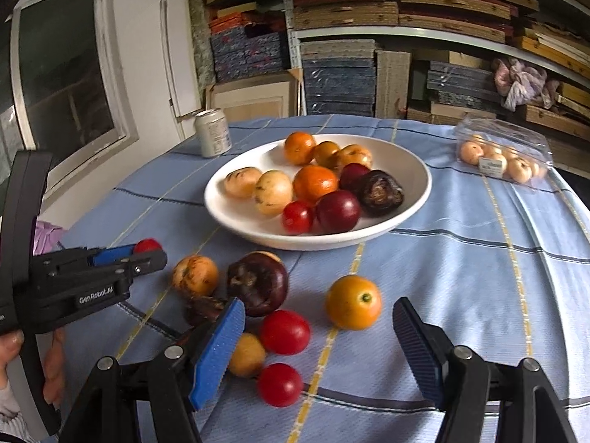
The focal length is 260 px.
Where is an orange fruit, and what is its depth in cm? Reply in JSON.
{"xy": [353, 302], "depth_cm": 14.8}
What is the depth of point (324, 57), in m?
1.099
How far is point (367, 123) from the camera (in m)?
0.517
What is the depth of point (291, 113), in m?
1.241
